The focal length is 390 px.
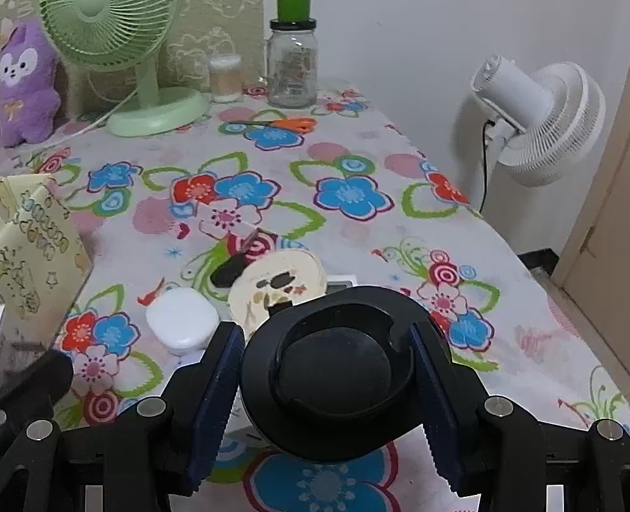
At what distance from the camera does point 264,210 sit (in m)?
0.38

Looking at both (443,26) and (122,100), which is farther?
(443,26)

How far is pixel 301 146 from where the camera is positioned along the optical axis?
1.579 feet

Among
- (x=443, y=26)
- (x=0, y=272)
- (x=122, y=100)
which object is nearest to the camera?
(x=0, y=272)

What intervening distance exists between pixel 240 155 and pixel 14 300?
32.5 centimetres

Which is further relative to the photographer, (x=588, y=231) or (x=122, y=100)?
(x=588, y=231)

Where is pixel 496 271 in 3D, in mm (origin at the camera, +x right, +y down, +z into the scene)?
(158, 15, 316)

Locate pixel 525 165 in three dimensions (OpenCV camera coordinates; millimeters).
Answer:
(406, -170, 661)

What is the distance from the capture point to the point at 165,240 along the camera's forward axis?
0.34m

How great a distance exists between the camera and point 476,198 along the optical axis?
3.274 ft

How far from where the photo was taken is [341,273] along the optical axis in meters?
0.31

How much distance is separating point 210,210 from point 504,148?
0.63m

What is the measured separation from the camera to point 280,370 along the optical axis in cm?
11.2

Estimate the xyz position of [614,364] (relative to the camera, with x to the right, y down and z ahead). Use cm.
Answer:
(102.4, 39.3, 102.0)

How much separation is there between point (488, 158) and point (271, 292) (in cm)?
64.3

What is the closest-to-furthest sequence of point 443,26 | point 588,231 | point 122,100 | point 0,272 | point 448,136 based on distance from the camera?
point 0,272 < point 122,100 < point 443,26 < point 448,136 < point 588,231

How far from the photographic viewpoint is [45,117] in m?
0.51

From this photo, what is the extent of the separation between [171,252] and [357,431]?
0.27 meters

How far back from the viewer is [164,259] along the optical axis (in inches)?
12.68

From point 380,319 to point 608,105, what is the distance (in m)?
1.25

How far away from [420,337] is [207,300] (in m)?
0.19

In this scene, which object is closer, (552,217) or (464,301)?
(464,301)

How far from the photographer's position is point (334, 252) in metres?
0.33
